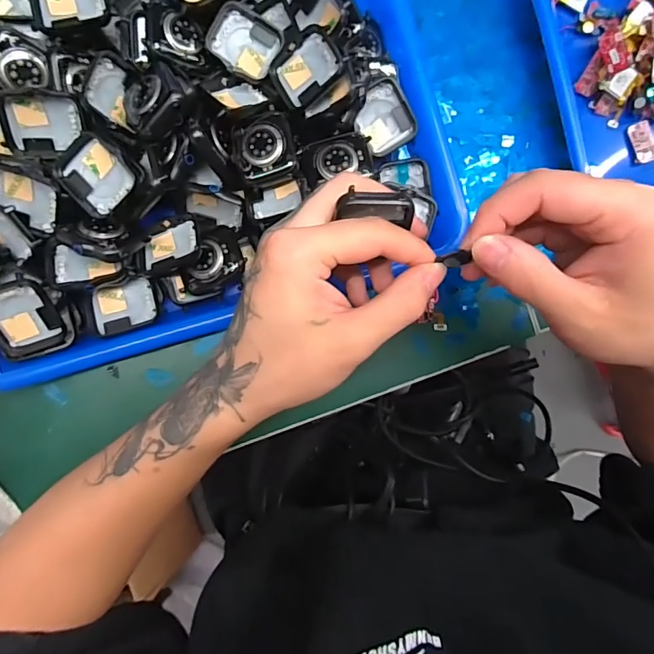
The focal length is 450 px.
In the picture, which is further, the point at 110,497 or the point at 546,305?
the point at 110,497

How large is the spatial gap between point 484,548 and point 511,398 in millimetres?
229

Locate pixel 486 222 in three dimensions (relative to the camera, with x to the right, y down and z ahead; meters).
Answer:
(0.071, -0.047, 0.198)

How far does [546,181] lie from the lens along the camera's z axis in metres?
0.184

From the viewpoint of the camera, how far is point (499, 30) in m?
0.325

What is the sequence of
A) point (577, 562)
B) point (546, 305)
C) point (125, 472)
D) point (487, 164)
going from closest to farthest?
point (546, 305), point (125, 472), point (577, 562), point (487, 164)

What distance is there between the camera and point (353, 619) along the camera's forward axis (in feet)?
0.935

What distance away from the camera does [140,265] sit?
11.03 inches

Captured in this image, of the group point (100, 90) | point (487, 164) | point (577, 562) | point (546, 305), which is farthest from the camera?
point (487, 164)

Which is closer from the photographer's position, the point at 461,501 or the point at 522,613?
the point at 522,613

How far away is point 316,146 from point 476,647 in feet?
1.008

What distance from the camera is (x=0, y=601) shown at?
0.253m

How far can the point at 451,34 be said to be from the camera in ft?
1.043

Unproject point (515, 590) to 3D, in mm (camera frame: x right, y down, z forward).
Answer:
(114, 159, 281)

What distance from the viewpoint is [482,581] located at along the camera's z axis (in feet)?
0.953

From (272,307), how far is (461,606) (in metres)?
0.224

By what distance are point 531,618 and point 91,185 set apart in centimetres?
36.1

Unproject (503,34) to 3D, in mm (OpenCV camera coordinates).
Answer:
(133, -221, 325)

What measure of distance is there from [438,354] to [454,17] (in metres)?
0.248

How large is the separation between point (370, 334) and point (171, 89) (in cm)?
18.1

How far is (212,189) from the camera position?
269 millimetres

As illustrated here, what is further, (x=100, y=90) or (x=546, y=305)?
(x=100, y=90)

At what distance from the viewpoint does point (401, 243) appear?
0.206m
